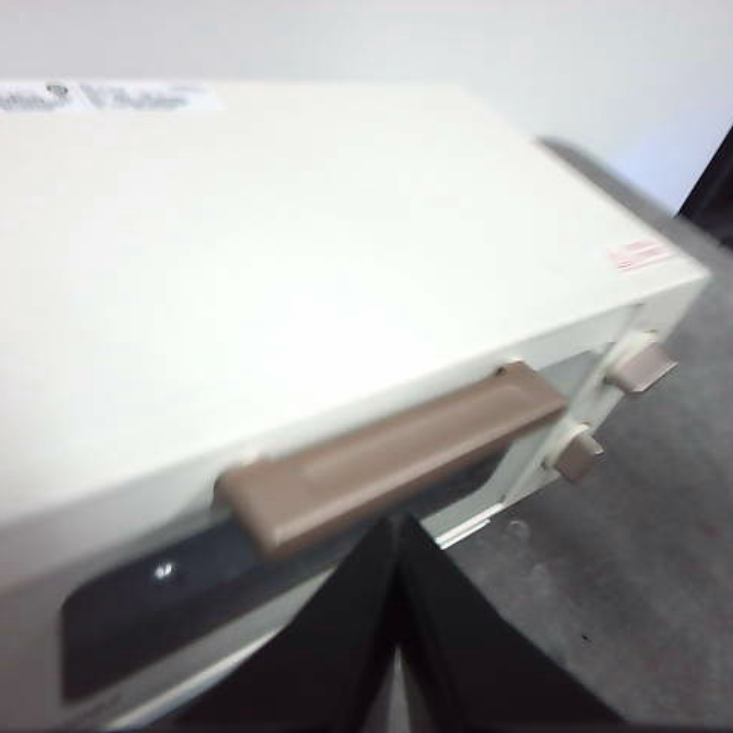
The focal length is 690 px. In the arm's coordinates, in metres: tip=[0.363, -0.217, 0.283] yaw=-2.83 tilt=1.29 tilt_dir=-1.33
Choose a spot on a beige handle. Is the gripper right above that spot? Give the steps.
Beige handle: pixel (292, 500)
Spot straight below the gripper: (346, 680)
Offset right in the image ≈ -0.018 m
Offset up in the image ≈ 0.055 m
Image right, in the arm's axes = (cos(yaw), sin(yaw)) = (cos(-2.83), sin(-2.83)) = (-0.952, -0.307)
Image up, in the arm's axes = (-sin(yaw), cos(yaw)) = (0.307, -0.952)
Move = offset right × image right + offset up × image up = -0.018 × (-0.952, -0.307) + 0.055 × (0.307, -0.952) = (0.034, -0.047) m
New position = tip + move = (0.363, -0.217) + (0.034, -0.047) = (0.397, -0.264) m
Distance to move = √(0.034² + (-0.047)²) = 0.058 m
Lined up (within 0.02 m)? 0.058 ≥ 0.02, so no
